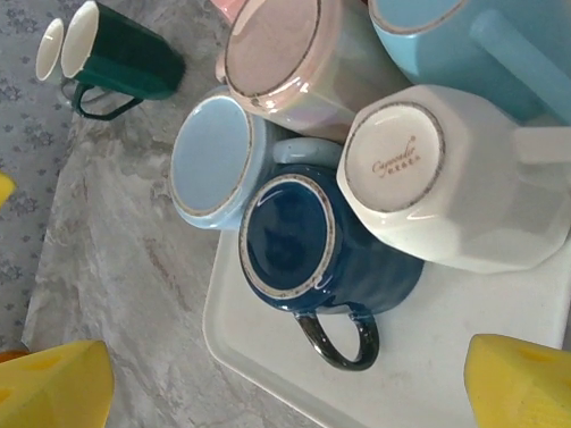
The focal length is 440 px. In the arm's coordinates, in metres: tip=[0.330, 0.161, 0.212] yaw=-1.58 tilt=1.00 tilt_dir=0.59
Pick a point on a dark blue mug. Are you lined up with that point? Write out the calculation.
Dark blue mug: at (317, 243)
Spot straight below the gripper: (535, 342)
Error right in the picture ~ -0.075 m
Error up in the picture ~ 0.052 m
Picture right, in the arm's axes = (cos(yaw), sin(yaw)) = (cos(-1.58), sin(-1.58)) = (-0.009, -1.000)
Picture up, in the arm's axes = (-sin(yaw), cos(yaw)) = (1.000, -0.009)
Move = error right * picture right + error up * picture up = -0.075 * (-0.009, -1.000) + 0.052 * (1.000, -0.009) = (0.053, 0.075) m
New position = tip + move = (0.330, 0.161) + (0.053, 0.075) = (0.383, 0.236) m
Length of the move = sqrt(0.053**2 + 0.075**2) = 0.092 m
Lined up (within 0.02 m)? 0.092 >= 0.02, so no
